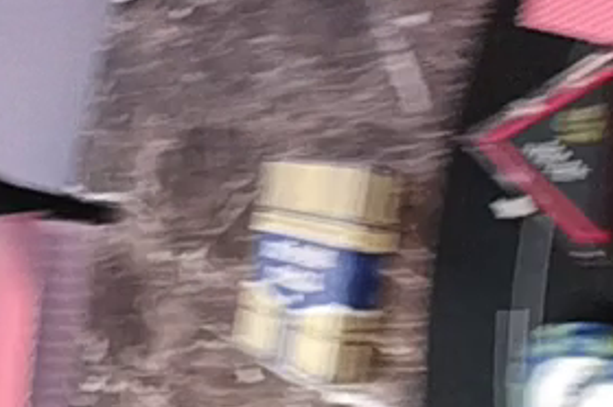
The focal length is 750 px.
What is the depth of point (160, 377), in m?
0.464
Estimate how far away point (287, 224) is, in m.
0.328
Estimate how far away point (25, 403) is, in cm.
17.5
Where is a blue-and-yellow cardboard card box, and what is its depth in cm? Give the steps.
Location: (327, 215)
Edge pixels: (295, 373), (338, 166)
Apparent size = sqrt((338 - 295)^2 + (373 - 166)^2) = 211 px
True size: about 8.9 cm
Depth = focal length * true size / apparent size = 750 * 8.9 / 211 = 31.6 cm
